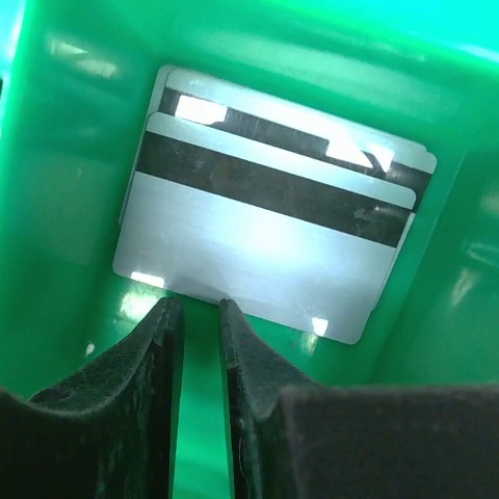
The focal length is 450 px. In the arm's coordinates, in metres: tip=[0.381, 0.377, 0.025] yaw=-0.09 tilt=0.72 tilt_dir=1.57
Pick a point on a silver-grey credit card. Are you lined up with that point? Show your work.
Silver-grey credit card: pixel (276, 192)
Going straight down, the gripper lands at: (200, 307)
Gap right in the picture: about 0.025 m
Gap up in the picture: about 0.038 m
Picture right, in the arm's axes = (cos(yaw), sin(yaw)) = (cos(-0.09), sin(-0.09)) = (0.996, -0.090)
Picture up, in the arm's axes = (-sin(yaw), cos(yaw)) = (0.090, 0.996)
Move = gap right * picture right + gap up * picture up = 0.025 * (0.996, -0.090) + 0.038 * (0.090, 0.996) = (0.028, 0.036) m
New position = tip + move = (0.381, 0.377) + (0.028, 0.036) = (0.409, 0.413) m
Length of the move = sqrt(0.028^2 + 0.036^2) = 0.046 m
Lined up (within 0.02 m)? 0.046 >= 0.02, so no
